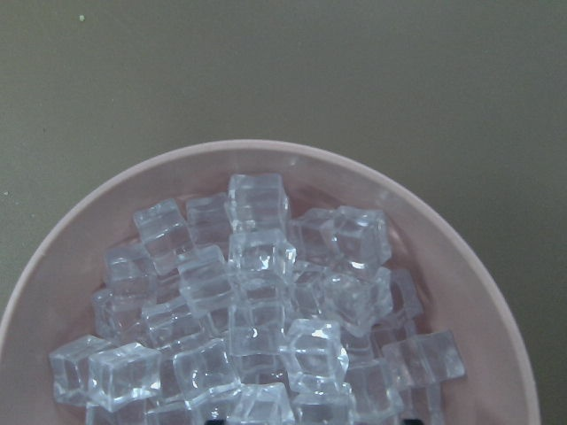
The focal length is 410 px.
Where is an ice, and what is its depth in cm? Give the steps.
Pixel: (69, 359)
Opposite edges: (48, 356), (88, 374)
Apparent size = sqrt((88 - 48)**2 + (374 - 356)**2) = 44 px
Actual size ~ 2.0 cm
Distance = focal length * actual size / apparent size = 410 * 2.0 / 44 = 18.6 cm
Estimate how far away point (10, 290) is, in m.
0.27
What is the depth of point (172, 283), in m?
0.18
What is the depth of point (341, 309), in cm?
17.8
